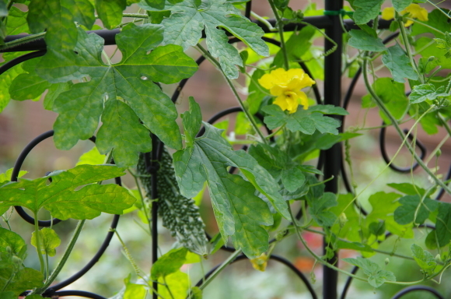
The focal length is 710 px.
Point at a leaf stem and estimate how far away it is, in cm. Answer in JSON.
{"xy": [234, 92], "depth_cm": 58.8}
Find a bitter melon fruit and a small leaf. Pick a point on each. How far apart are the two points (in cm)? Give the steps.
Bitter melon fruit: at (175, 205), depth ~ 63.0 cm
Small leaf: at (372, 271), depth ~ 58.8 cm
Gap across the image ~ 17.5 cm
Depth gap = 63.0 - 58.8 = 4.2 cm
Total distance = sqrt(gap across the image**2 + depth gap**2) = sqrt(17.5**2 + 4.2**2) = 18.0 cm
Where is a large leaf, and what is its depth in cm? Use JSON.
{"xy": [121, 88], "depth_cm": 51.1}
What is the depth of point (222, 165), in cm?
55.2
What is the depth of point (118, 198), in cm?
53.3
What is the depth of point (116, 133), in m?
0.51
